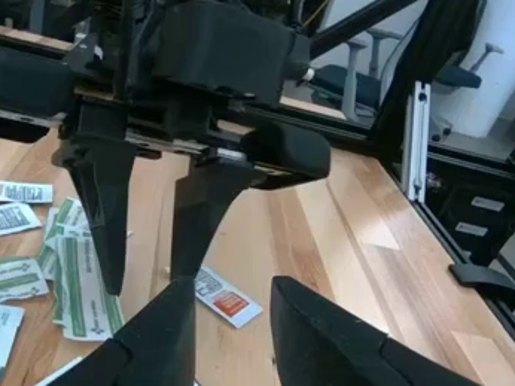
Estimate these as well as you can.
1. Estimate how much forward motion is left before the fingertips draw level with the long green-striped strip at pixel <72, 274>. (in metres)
0.173
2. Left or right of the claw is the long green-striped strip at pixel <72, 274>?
left
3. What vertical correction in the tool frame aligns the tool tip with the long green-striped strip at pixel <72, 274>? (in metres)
0.080 down
